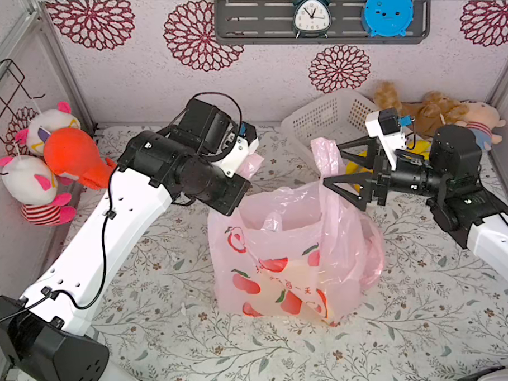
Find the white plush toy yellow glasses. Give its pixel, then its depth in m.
(40, 128), 0.893 m
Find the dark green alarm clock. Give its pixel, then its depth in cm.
(312, 13), 91.8 cm
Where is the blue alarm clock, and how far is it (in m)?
(389, 9), 0.911 m
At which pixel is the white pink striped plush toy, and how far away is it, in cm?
(27, 180), 84.1 cm
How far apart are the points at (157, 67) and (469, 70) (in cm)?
85.6
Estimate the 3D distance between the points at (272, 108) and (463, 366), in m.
0.794
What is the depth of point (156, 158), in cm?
49.6
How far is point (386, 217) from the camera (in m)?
1.042
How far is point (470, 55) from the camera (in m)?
1.112
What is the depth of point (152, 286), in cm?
92.1
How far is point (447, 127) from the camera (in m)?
0.617
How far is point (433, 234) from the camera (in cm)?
100.5
